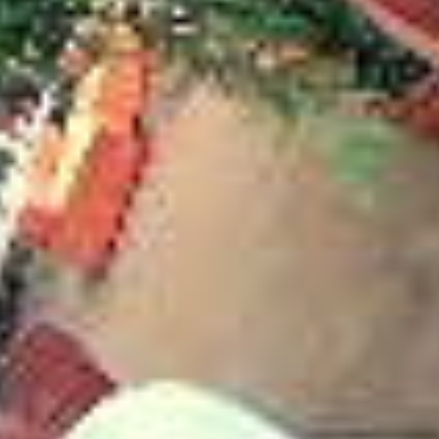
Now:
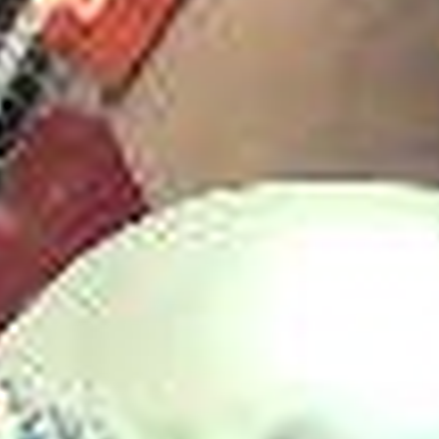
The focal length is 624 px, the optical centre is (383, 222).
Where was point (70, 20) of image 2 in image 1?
[38, 216]
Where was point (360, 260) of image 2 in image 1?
[164, 432]
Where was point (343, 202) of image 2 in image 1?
[159, 399]
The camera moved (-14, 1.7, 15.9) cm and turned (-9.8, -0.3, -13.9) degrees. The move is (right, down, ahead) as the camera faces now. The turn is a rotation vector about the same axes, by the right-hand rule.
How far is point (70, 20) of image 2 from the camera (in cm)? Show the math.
Match in image 1: (38, 216)
Lens distortion: too large to triangulate
Depth by eye ≈ 342.3 cm
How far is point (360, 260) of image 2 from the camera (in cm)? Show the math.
Match in image 1: (164, 432)
Lens distortion: too large to triangulate
Depth by eye ≈ 20.2 cm
